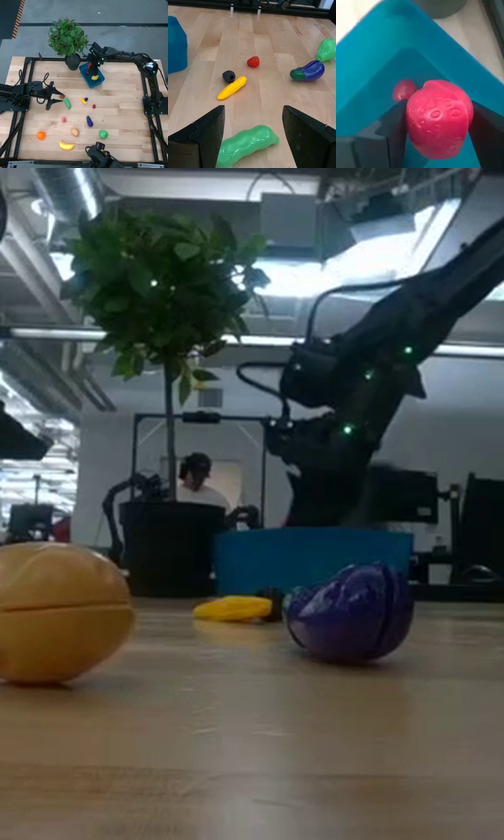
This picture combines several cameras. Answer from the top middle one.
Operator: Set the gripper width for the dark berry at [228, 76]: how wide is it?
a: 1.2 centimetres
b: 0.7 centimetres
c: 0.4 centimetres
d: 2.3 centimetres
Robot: d
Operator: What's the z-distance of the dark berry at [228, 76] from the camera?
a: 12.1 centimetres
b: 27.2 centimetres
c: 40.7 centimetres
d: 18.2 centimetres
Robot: b
